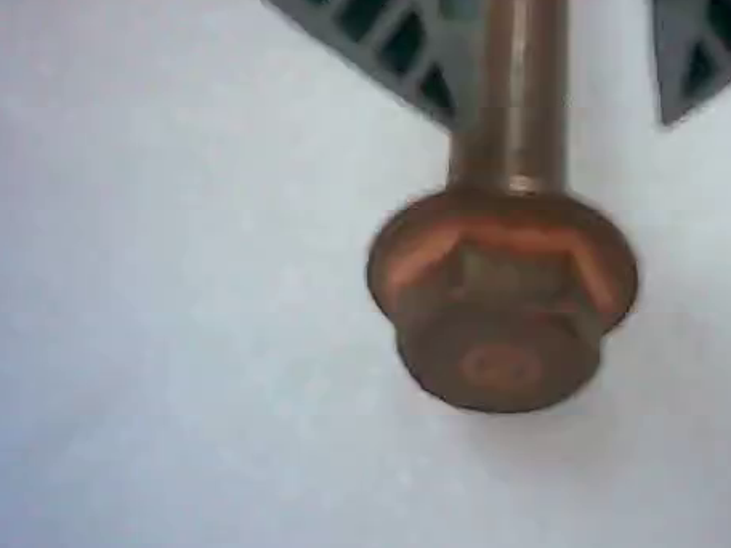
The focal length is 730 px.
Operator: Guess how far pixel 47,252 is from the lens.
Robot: 15.1 cm.
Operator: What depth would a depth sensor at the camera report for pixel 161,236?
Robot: 14.8 cm.
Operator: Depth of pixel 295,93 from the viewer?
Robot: 12.7 cm.
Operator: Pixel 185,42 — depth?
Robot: 12.2 cm.
